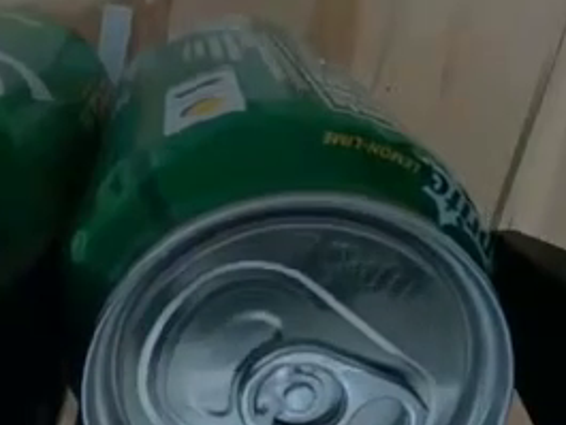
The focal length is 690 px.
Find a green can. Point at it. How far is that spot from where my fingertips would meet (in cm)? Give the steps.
Where the fingertips would meet: at (265, 269), depth ≈ 11.0 cm
Green can: at (297, 379), depth ≈ 8.6 cm
Forward = object depth - fingertip depth = 8.6 - 11.0 = -2.4 cm
Right of the fingertips ≈ 0.2 cm
Down from the fingertips ≈ 1.0 cm
Total distance = √(forward² + right² + down²) = √((-2.4)² + 0.2² + 1.0²) = 2.6 cm
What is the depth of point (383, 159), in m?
0.087
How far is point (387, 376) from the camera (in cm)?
8.5
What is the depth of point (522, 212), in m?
0.246
